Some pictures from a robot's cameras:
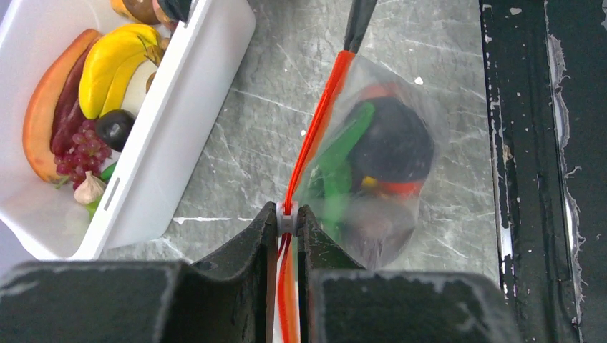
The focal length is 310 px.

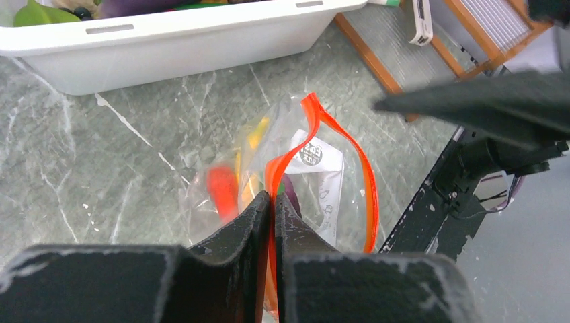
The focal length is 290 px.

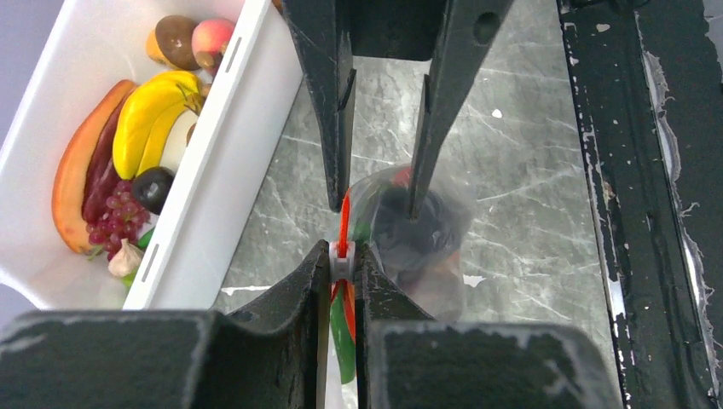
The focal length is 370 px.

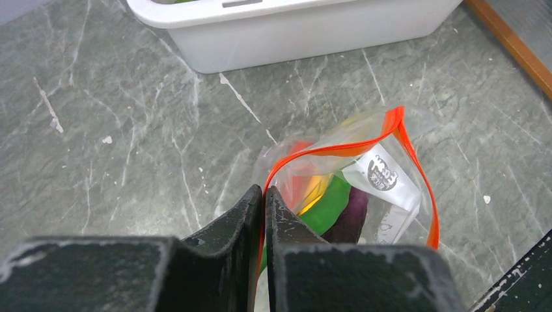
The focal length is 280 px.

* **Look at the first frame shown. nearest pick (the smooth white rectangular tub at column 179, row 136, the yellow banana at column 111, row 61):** The smooth white rectangular tub.
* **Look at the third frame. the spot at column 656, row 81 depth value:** 33.8cm.
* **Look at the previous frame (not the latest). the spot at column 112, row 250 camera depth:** 50.9cm.
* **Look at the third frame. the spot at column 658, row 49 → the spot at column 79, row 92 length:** 68.0cm.
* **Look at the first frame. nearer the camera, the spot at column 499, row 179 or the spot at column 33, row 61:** The spot at column 499, row 179.
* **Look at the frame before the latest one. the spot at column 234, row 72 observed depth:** 33.9cm.
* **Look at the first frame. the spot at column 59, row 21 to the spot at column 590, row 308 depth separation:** 16.9cm.
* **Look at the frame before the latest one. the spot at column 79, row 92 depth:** 49.5cm.
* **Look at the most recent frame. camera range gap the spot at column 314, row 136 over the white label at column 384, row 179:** 16.9cm.
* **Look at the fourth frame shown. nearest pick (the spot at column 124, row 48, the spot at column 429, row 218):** The spot at column 429, row 218.
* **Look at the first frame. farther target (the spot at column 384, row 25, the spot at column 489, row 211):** The spot at column 384, row 25.
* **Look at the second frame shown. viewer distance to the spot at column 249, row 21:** 30.1cm.
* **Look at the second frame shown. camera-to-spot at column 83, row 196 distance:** 33.5cm.
